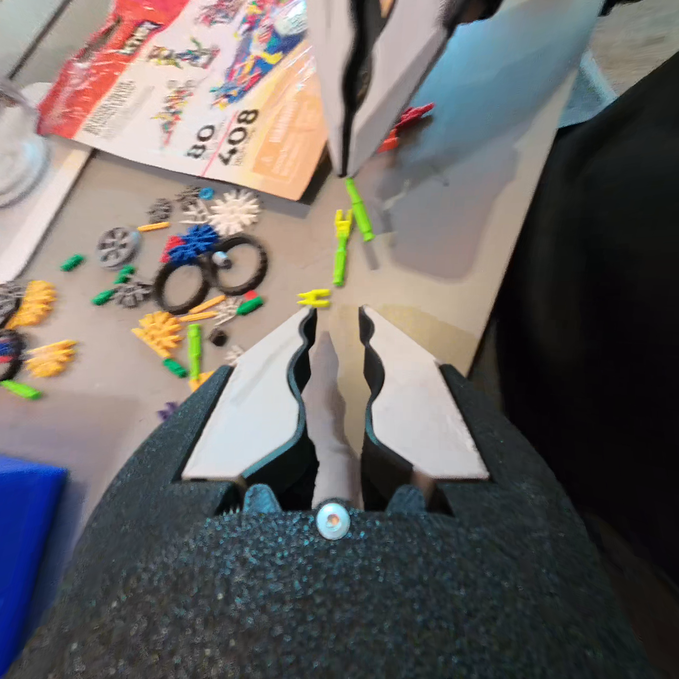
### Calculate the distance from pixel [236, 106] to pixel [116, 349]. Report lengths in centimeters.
My estimate is 20.3 cm.

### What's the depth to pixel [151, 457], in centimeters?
About 6.6 cm from the camera.

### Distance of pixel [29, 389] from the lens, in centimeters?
Close to 20.7 cm.

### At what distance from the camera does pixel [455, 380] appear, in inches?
Somewhere near 3.5 in.

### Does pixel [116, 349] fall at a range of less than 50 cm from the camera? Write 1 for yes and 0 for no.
1

